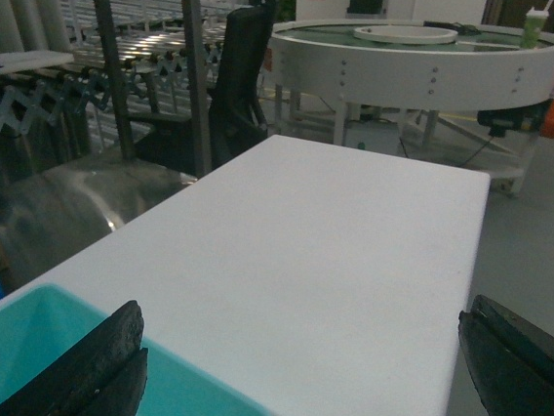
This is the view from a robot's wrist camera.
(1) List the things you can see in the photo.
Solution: There is a white table, a teal bin, a dark chair, a metal conveyor, dark upright posts, a large white structure with a green top, and two dark gripper fingers.
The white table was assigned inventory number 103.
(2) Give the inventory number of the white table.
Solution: The white table's inventory number is 103.
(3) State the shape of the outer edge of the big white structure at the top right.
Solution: Its outer edge is curved and rounded.
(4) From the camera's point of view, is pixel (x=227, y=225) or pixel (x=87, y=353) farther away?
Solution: pixel (x=227, y=225)
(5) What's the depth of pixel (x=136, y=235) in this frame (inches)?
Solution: 23.0 inches
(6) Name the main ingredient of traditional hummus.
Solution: Chickpeas
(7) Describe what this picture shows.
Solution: A plain white tabletop with part of a teal bin on it or beside it sits between two dark gripper fingers, with a dark chair, an expandable conveyor and a large round-edged structure in the background of an industrial space.
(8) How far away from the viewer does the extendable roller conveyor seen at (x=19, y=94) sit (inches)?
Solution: 53.4 inches
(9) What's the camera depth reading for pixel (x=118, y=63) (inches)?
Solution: 53.8 inches
